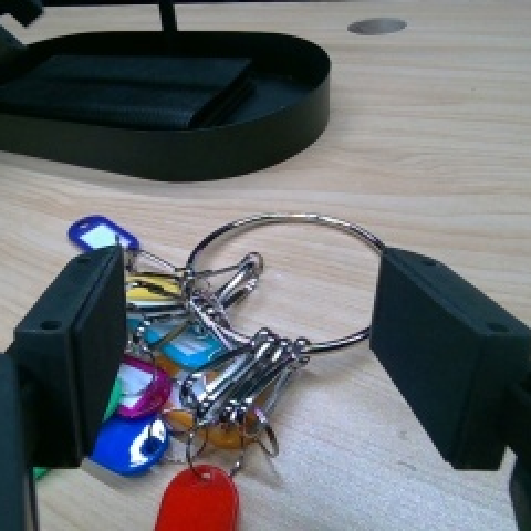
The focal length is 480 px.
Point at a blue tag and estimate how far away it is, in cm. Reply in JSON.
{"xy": [131, 441], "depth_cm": 14.3}
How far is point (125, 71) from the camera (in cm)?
35.2
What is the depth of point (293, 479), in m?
0.135
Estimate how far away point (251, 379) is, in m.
0.143
